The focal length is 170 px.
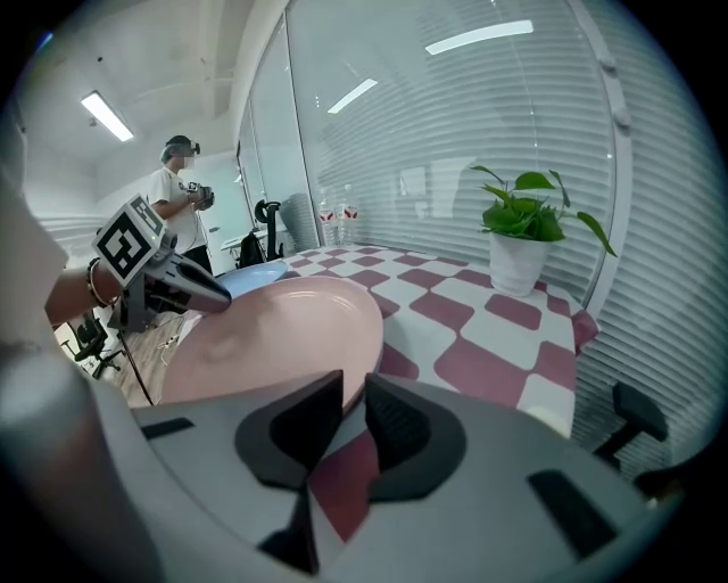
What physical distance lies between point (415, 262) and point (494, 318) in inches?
9.79

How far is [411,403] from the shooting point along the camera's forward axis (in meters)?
0.063

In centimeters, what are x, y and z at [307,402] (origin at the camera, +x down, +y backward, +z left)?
(5.2, -6.9, 2.3)

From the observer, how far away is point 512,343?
15.6cm

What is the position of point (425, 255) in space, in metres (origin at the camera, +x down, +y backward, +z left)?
(-0.094, -0.459, -0.193)

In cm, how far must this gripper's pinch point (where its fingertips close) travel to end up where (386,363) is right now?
8.0

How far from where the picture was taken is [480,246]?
362 millimetres

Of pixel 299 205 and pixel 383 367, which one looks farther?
pixel 299 205

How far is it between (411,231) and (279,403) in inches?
21.28

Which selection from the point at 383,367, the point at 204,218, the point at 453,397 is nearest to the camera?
the point at 453,397

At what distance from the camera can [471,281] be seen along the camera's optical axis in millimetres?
294

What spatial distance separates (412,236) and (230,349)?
52.7 centimetres

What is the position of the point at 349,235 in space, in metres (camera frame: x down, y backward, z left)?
(-0.201, -0.625, 0.028)

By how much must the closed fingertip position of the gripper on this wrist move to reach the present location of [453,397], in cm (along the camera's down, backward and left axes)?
(-0.3, 4.1, -5.1)

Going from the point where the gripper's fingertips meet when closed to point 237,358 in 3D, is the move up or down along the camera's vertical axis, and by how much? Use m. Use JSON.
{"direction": "down", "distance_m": 0.029}

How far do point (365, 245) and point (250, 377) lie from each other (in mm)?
574

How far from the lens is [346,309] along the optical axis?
0.655 ft

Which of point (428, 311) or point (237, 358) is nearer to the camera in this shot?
point (237, 358)

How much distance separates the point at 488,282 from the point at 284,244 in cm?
163.1

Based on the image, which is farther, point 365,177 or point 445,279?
point 365,177

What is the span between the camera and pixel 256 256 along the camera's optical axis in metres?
1.239

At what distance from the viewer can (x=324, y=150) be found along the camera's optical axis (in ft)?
2.066

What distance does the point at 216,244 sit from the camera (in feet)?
8.965

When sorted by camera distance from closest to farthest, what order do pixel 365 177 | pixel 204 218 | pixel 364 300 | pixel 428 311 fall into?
pixel 364 300 < pixel 428 311 < pixel 365 177 < pixel 204 218

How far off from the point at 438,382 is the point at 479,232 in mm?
376

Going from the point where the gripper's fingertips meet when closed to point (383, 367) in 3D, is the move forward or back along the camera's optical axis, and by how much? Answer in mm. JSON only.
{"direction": "forward", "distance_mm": 63}

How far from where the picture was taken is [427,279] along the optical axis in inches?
12.97
